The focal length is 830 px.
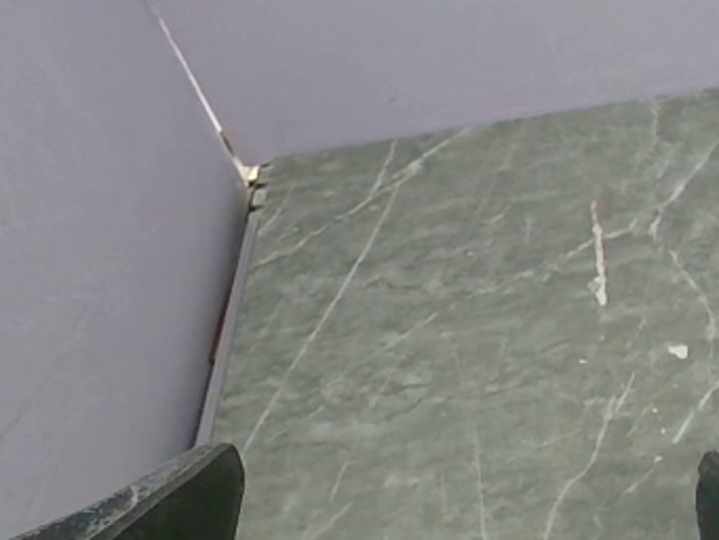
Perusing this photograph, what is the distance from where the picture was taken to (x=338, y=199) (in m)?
0.720

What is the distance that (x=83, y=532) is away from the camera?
0.326 ft

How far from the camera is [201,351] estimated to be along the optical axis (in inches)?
26.02

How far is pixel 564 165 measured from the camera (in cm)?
66.8

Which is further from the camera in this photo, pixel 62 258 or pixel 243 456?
pixel 243 456

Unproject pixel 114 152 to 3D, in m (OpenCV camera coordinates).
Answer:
(-0.163, -0.077, 0.597)

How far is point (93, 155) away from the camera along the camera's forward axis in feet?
1.875

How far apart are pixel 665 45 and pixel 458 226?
227mm

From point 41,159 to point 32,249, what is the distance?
0.189 feet

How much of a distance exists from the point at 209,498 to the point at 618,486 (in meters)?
0.388

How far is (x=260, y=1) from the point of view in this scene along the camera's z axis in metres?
0.683

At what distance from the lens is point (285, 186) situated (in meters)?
0.752

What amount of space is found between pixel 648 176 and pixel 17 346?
17.88 inches

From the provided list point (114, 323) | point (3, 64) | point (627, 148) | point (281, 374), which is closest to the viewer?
point (3, 64)

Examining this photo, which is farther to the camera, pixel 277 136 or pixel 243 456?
pixel 277 136

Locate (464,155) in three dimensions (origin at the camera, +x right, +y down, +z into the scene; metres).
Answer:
(0.091, -0.097, 0.711)

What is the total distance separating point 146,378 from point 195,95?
0.269 metres

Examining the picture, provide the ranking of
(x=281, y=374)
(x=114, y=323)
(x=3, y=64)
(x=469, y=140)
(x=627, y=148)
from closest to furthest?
(x=3, y=64), (x=114, y=323), (x=281, y=374), (x=627, y=148), (x=469, y=140)

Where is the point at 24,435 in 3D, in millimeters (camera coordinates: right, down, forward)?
(-176, 88, 455)

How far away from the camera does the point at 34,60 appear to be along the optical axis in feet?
1.739

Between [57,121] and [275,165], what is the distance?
26.0cm

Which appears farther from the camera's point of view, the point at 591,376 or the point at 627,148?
the point at 627,148

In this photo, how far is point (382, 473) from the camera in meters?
0.522
